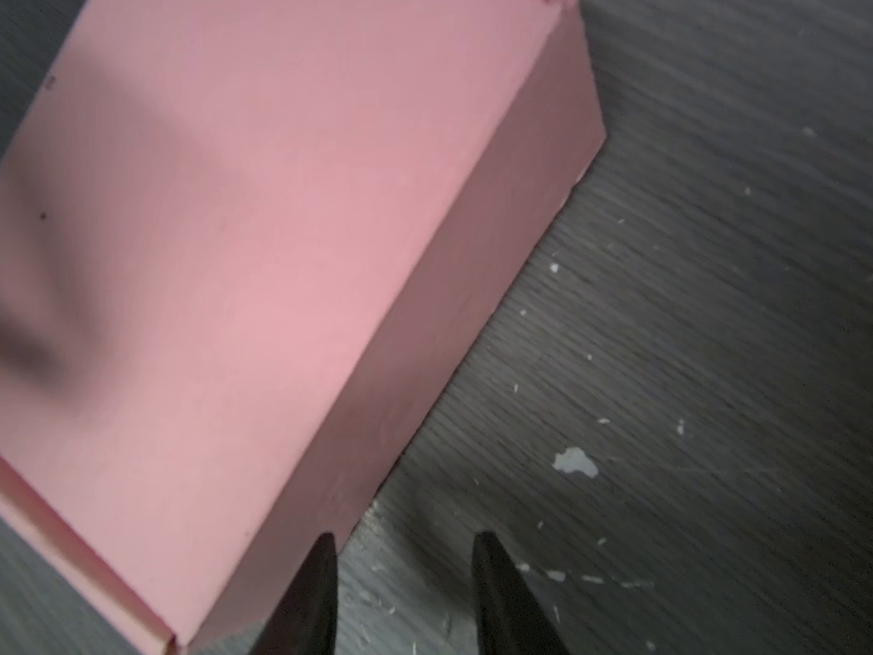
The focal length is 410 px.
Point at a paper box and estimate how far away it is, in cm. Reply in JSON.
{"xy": [307, 142], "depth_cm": 8.7}
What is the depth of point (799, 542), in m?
0.098
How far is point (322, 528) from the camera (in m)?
0.104
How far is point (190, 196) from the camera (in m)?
0.092
